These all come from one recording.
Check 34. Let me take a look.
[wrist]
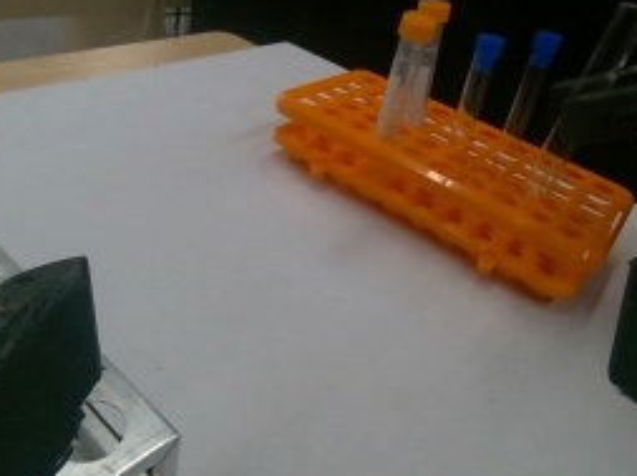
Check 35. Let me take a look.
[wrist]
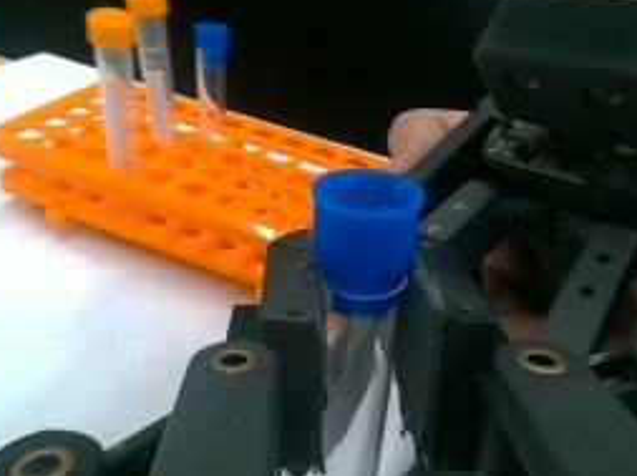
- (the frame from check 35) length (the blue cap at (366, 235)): 28 mm
